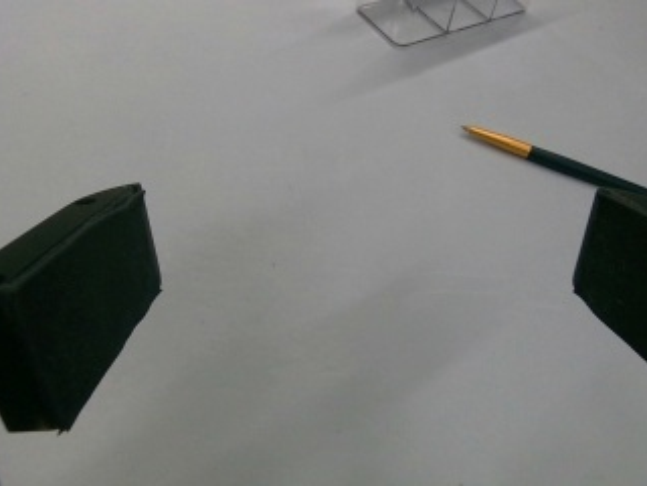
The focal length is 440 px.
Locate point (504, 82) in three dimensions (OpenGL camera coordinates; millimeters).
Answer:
(120, 106, -284)

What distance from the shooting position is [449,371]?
174mm

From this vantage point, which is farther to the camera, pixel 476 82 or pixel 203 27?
pixel 203 27

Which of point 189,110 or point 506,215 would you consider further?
point 189,110

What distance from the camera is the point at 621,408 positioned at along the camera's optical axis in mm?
168

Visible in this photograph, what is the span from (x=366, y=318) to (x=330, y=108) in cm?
13.6

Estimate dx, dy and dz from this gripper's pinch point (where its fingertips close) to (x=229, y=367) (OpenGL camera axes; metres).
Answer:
(-0.046, -0.053, -0.066)

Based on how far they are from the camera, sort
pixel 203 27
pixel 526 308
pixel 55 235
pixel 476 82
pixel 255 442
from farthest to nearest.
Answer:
pixel 203 27 → pixel 476 82 → pixel 526 308 → pixel 255 442 → pixel 55 235

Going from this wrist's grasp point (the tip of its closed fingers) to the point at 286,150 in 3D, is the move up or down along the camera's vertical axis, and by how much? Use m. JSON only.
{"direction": "up", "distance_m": 0.045}

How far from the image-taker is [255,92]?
26.8cm

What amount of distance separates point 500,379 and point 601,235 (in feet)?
0.35

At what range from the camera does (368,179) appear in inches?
9.09

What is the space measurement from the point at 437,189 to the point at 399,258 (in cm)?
5.0

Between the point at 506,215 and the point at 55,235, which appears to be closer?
the point at 55,235

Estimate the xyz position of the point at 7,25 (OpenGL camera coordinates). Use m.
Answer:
(-0.207, 0.142, -0.294)

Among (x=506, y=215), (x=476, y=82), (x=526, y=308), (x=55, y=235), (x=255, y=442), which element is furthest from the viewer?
(x=476, y=82)

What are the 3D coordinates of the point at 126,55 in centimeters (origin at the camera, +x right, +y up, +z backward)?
(-12.5, 11.9, -28.2)

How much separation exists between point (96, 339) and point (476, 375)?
0.14 metres

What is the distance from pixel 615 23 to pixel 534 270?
10.25 inches

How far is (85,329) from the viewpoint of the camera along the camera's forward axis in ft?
0.23

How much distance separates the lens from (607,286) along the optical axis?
83 mm

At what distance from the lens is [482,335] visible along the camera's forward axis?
0.18 m

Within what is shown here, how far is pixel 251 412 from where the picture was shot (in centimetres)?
16.4

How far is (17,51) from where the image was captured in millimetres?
280

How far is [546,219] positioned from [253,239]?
0.15 m

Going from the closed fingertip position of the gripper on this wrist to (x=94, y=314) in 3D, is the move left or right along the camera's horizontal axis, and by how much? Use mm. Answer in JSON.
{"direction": "left", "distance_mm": 47}

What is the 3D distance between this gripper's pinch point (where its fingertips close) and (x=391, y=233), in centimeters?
10.6
